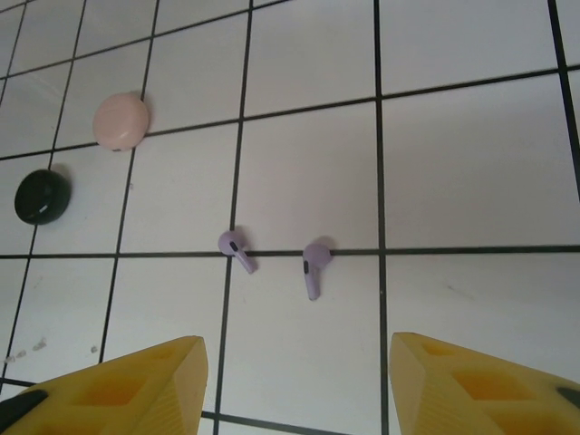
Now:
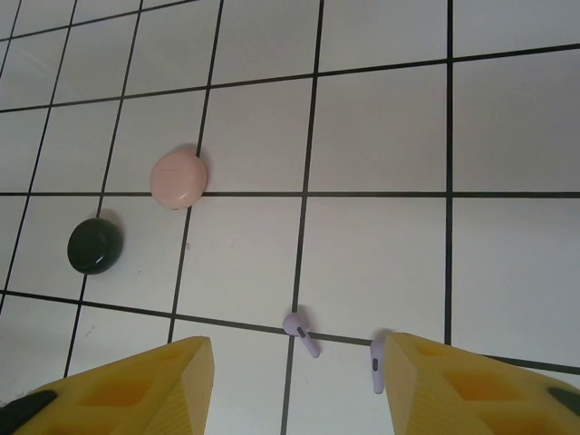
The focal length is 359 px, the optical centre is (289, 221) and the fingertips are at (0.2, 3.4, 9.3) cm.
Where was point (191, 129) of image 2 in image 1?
[136, 76]
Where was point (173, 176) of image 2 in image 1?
[114, 116]
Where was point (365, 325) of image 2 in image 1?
[301, 238]
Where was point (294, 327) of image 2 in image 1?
[228, 243]
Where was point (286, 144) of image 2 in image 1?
[224, 76]
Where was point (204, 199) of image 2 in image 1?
[147, 140]
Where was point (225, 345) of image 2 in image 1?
[165, 275]
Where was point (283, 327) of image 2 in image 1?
[220, 248]
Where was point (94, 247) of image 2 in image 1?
[40, 196]
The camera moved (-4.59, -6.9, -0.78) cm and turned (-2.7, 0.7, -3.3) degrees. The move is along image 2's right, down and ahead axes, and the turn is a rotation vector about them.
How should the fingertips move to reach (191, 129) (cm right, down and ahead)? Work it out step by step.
Same point in image 1: (136, 76)
Lens distortion: small
Corrected for the turn = (136, 76) rotated by (2.7, -0.7, 3.3) degrees = (137, 46)
Parallax in y = 46 − 129 = -83 px
Pixels from centre = 46 − 221 = -175 px
Depth = (focal length × move down − pixels from centre × move ahead) / parallax = (359 × (-6.9) − (-175) × (-0.78)) / (-83) = (-2477.1 − 136.5) / (-83) = -2613.6 / (-83) = 31.5 cm
Right of the camera = (x − centre x) × depth / focal length = (191 − 289) × 31.5 / 359 = -8.6 cm
Down from the camera = (y − centre y) × depth / focal length = (129 − 221) × 31.5 / 359 = -8.1 cm
Offset = (right, down, depth) − fingertips = (-8.6, -8.1, 31.5) − (0.2, 3.4, 9.3) = (-8.8, -11.5, 22.2) cm
Is that point where the fingertips would close? no
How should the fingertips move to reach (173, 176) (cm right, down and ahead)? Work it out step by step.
Same point in image 1: (114, 116)
Lens distortion: small
Corrected for the turn = (114, 116) rotated by (2.7, -0.7, 3.3) degrees = (113, 86)
Parallax in y = 86 − 176 = -90 px
Pixels from centre = 86 − 221 = -135 px
Depth = (focal length × move down − pixels from centre × move ahead) / parallax = (359 × (-6.9) − (-135) × (-0.78)) / (-90) = (-2477.1 − 105.3) / (-90) = -2582.4 / (-90) = 28.7 cm
Right of the camera = (x − centre x) × depth / focal length = (173 − 289) × 28.7 / 359 = -9.3 cm
Down from the camera = (y − centre y) × depth / focal length = (176 − 221) × 28.7 / 359 = -3.6 cm
Offset = (right, down, depth) − fingertips = (-9.3, -3.6, 28.7) − (0.2, 3.4, 9.3) = (-9.5, -7.0, 19.4) cm
Is that point where the fingertips would close? no
